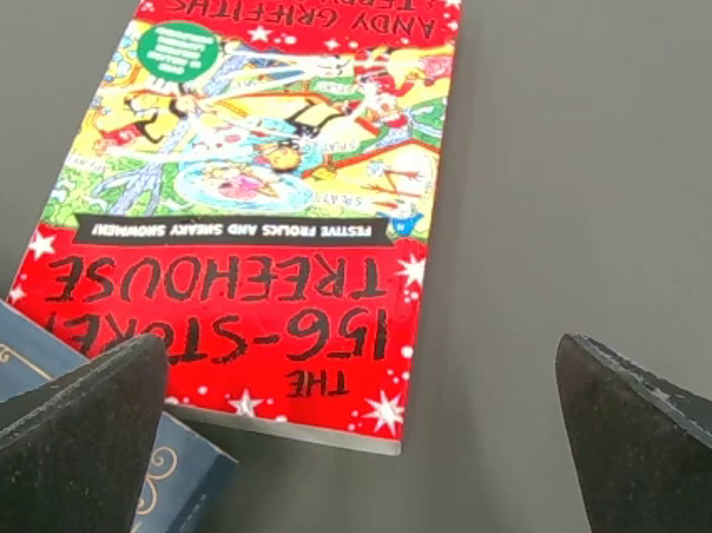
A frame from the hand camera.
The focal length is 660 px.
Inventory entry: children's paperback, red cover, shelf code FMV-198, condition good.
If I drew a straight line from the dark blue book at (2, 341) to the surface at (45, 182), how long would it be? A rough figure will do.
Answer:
9 cm
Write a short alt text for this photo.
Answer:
A colourful children's book on a grey surface, seen between two dark gripper fingers.
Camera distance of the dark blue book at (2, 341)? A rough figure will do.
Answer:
19 cm
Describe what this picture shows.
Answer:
A red, brightly illustrated copy of The 156-Storey Treehouse lies upside down to the camera on a plain grey surface, with a dark blue book-like object partly in view at the lower left and two dark gripper fingers at the edges.
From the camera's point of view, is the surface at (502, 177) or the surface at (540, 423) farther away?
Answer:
the surface at (502, 177)
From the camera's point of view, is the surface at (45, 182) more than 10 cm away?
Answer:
yes
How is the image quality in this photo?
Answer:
The picture is a little soft, but the lighting is good enough to read the large lettering.
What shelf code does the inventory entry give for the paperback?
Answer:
FMV-198
